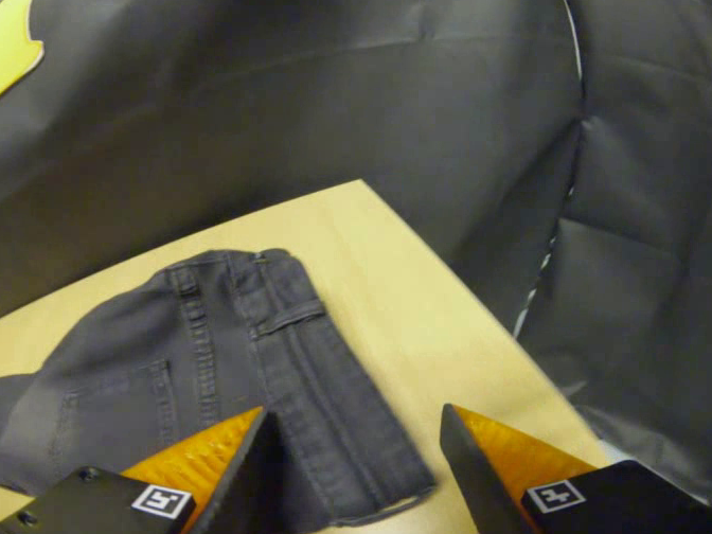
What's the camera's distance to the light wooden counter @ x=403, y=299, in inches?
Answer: Close to 9 in.
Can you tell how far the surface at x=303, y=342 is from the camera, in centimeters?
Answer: 20 cm or so.
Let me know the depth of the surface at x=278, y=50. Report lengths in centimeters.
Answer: It's 30 cm away.
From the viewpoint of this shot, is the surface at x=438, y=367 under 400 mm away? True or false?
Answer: True
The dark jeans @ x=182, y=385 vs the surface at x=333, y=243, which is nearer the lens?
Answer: That's the dark jeans @ x=182, y=385.
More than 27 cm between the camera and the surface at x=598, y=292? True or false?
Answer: True
